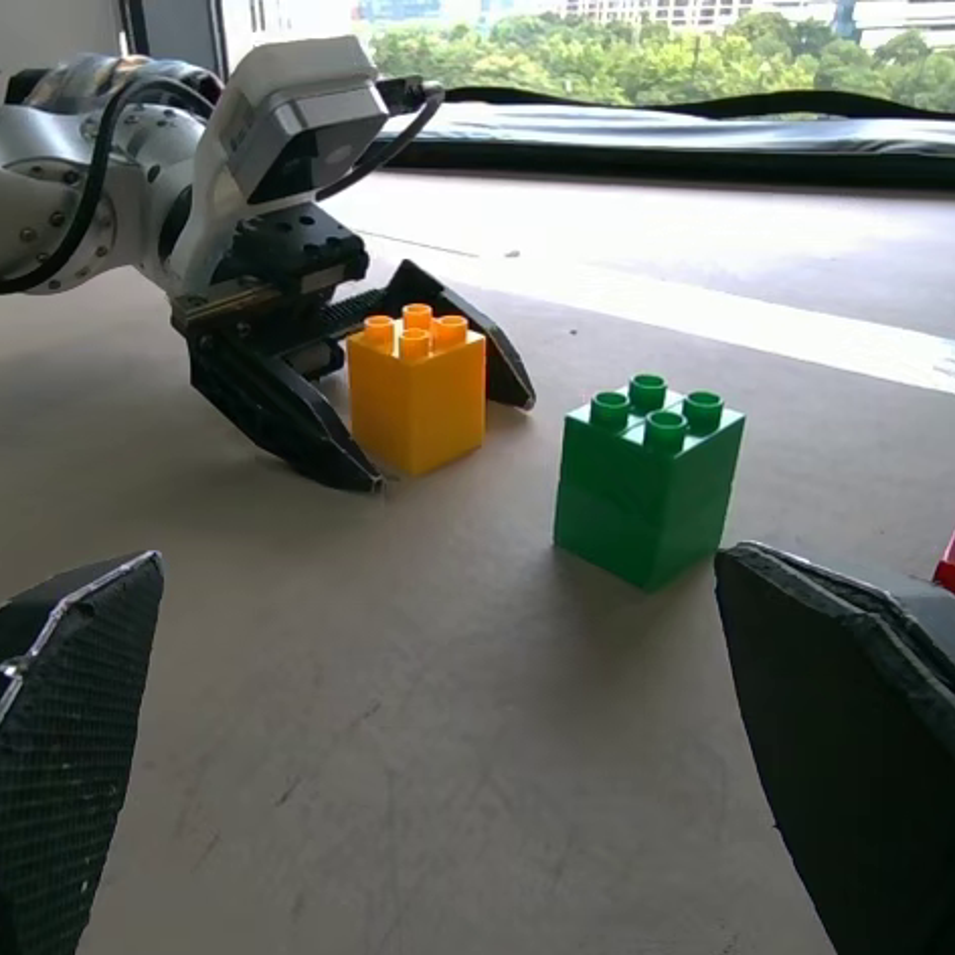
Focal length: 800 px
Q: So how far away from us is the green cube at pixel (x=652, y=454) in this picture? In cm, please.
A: Roughly 18.9 cm.
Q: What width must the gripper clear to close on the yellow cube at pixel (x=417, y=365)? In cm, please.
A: Roughly 4.4 cm.
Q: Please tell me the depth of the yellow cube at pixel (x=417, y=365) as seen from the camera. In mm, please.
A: Roughly 243 mm.
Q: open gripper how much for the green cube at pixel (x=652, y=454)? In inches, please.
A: Roughly 1.7 in.
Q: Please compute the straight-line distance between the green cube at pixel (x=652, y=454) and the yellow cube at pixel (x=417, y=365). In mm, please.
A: Roughly 81 mm.
